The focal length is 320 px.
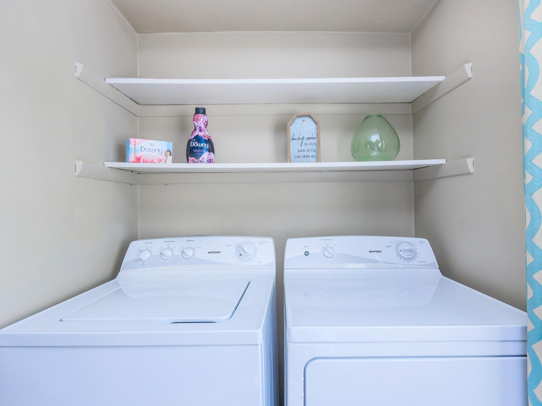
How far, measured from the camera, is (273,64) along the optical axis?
1.64 meters

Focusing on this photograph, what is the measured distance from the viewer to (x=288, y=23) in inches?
61.6

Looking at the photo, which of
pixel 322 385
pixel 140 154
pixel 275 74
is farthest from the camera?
pixel 275 74

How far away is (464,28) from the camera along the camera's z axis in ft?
3.81

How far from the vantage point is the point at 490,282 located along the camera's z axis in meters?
1.06

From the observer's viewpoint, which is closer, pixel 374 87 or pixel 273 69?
pixel 374 87

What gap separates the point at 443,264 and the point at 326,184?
25.9 inches

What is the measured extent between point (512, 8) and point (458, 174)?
558 millimetres

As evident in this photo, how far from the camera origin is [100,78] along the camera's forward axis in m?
1.27

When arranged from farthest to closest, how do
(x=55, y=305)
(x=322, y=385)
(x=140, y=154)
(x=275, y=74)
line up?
(x=275, y=74) → (x=140, y=154) → (x=55, y=305) → (x=322, y=385)

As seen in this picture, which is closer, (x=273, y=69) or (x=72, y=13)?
(x=72, y=13)

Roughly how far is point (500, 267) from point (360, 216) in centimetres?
71

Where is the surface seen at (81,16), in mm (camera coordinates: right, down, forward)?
(-680, -671, 1170)

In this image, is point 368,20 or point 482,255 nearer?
point 482,255

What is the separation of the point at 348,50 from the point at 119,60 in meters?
1.11

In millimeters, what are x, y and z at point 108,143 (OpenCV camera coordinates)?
(-678, -248, 1356)

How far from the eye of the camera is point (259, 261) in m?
1.37

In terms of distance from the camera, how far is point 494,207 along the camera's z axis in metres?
1.03

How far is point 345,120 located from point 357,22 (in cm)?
47

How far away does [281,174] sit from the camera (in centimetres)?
164

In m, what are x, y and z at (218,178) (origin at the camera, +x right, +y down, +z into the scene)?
(-0.27, -0.13, 1.66)

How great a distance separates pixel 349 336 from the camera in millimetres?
743

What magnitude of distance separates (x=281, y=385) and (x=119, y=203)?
1200mm
